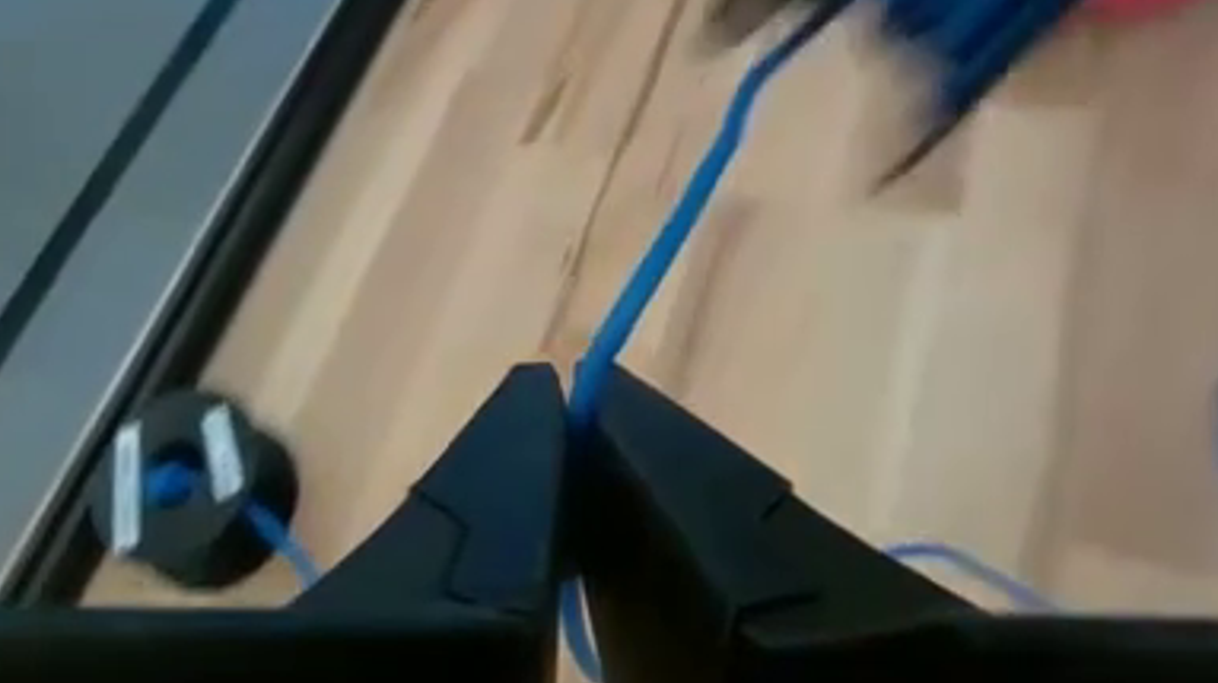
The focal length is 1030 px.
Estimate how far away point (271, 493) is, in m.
0.37
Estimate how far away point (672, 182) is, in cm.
40.6
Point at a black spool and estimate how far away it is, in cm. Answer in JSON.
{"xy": [189, 538], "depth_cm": 35.3}
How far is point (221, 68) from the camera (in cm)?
190.9
